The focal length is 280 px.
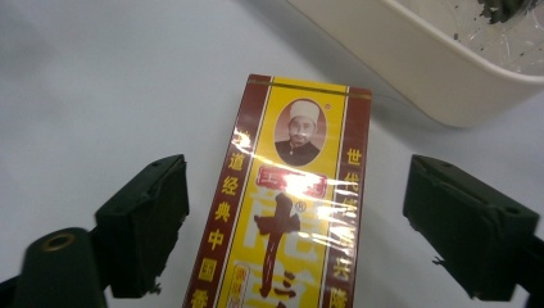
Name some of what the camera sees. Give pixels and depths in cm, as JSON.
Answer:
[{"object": "white bin", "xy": [411, 64], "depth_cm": 12.6}]

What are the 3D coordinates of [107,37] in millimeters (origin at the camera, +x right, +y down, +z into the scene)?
(-108, -77, 182)

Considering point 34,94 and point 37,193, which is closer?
point 37,193

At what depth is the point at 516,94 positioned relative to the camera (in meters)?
0.10

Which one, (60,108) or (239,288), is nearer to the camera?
(239,288)

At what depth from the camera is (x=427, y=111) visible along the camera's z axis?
0.460 ft

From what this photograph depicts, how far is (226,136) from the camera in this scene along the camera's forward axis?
0.15 metres

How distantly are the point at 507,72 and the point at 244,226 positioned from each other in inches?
4.27

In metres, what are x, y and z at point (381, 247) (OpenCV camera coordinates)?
(0.050, 0.042, 0.125)

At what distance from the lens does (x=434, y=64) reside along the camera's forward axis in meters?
0.12

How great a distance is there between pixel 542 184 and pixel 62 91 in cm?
26.3

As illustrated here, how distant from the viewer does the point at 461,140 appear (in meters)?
0.14

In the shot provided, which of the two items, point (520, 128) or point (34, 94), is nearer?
point (520, 128)

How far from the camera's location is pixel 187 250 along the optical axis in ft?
0.42

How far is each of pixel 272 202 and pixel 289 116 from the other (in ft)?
0.13

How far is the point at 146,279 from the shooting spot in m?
0.07

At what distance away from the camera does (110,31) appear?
0.603 feet

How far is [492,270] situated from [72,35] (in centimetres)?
24.4
